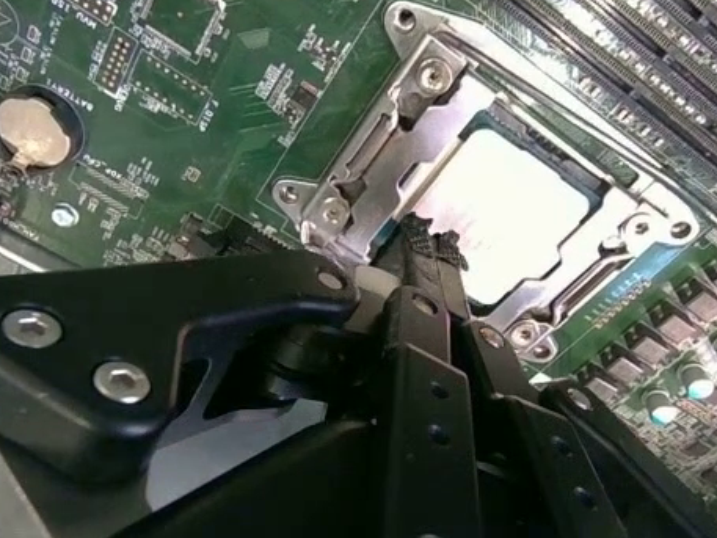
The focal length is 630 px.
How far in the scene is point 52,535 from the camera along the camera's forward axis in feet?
0.20

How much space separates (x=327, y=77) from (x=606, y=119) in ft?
0.23

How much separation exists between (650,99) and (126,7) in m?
0.13

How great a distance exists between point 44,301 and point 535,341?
148 mm

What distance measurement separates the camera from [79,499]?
0.07 metres

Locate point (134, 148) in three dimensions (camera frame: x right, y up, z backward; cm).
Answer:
(-6.2, 3.3, -17.5)

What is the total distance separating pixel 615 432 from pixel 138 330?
0.08 m

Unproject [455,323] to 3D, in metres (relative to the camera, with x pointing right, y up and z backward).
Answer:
(0.020, -0.012, -0.130)

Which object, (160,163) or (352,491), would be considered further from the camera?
(160,163)

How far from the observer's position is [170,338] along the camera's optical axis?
3.15 inches

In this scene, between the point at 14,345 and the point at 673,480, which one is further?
the point at 673,480

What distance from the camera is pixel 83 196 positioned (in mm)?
185

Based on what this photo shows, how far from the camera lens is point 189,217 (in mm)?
184

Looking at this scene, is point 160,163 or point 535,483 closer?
point 535,483

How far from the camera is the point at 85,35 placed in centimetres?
15.9

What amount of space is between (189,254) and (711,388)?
0.16 metres

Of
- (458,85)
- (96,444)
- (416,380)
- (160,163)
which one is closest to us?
(96,444)

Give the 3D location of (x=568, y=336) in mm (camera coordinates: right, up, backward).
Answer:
(66, -21, -194)

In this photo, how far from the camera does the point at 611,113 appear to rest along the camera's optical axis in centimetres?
15.4

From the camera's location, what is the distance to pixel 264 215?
0.597 ft

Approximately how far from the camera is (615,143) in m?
0.16

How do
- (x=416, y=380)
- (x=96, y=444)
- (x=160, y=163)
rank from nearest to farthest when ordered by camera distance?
(x=96, y=444), (x=416, y=380), (x=160, y=163)

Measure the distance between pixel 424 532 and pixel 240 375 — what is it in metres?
0.05
